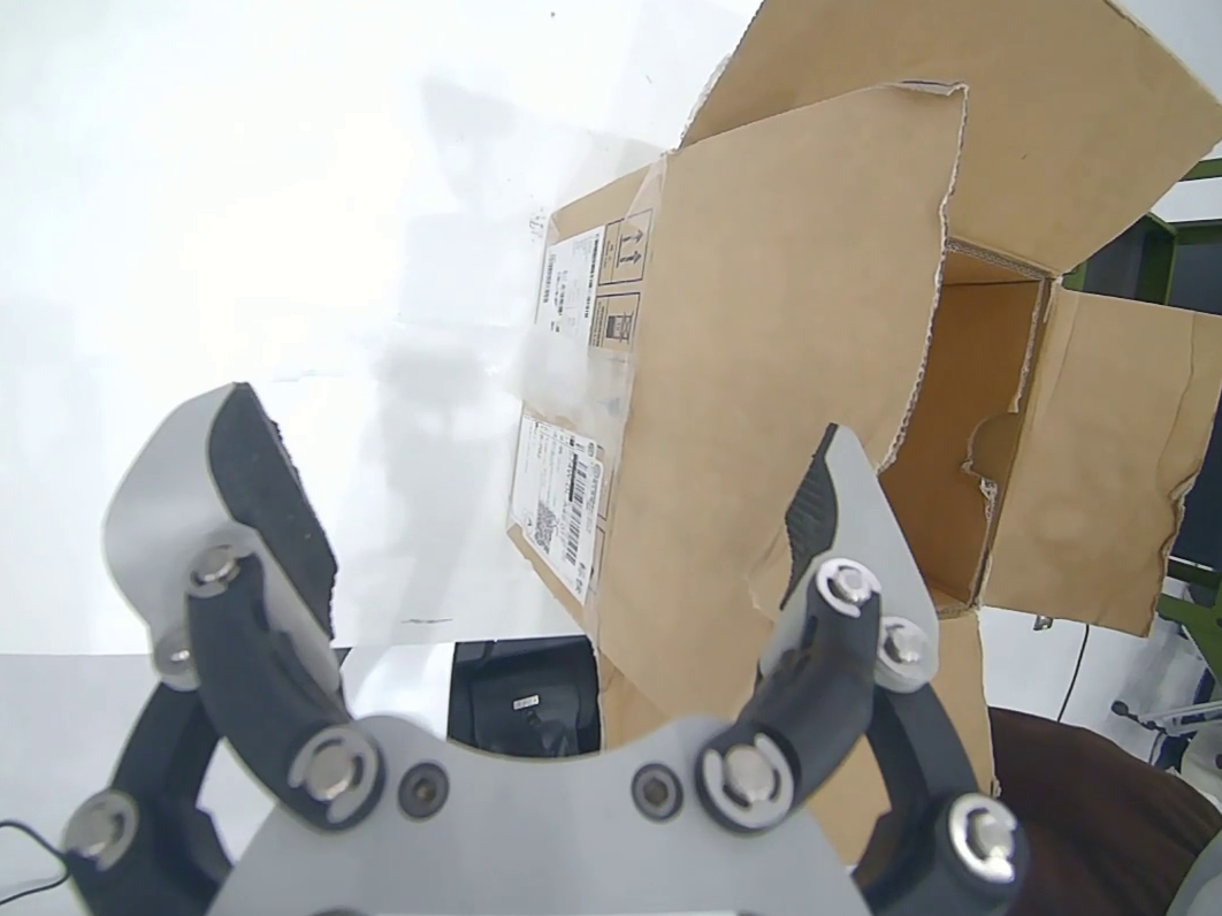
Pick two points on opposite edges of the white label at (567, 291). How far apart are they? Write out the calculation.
True size ≈ 6.1 cm
Opposite edges: (561, 334), (575, 236)
Apparent size = √((575 - 561)² + (334 - 236)²) = 99 px
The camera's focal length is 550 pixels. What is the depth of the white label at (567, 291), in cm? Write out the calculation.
Distance = focal length × true size / apparent size = 550 × 6.1 / 99 = 33.9 cm
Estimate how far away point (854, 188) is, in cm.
15.2
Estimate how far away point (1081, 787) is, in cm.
64.3
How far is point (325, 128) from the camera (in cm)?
33.4
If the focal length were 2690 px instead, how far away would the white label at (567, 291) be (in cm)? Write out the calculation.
Distance = focal length × true size / apparent size = 2690 × 6.1 / 99 = 165.7 cm
